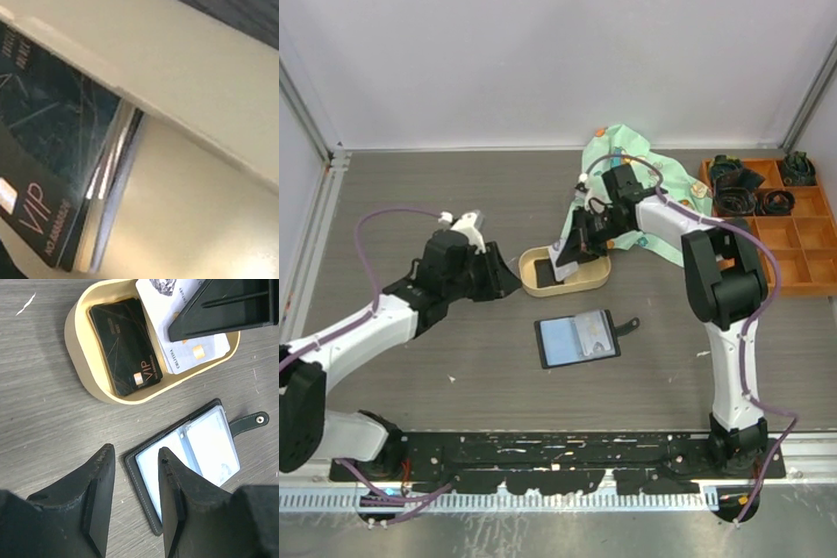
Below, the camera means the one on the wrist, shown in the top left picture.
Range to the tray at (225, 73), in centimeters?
~12.1 cm
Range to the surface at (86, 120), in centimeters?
~15.9 cm
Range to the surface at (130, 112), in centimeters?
~15.0 cm
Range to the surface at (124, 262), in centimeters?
~17.8 cm
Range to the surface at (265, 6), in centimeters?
~13.4 cm
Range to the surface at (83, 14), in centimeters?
~12.4 cm
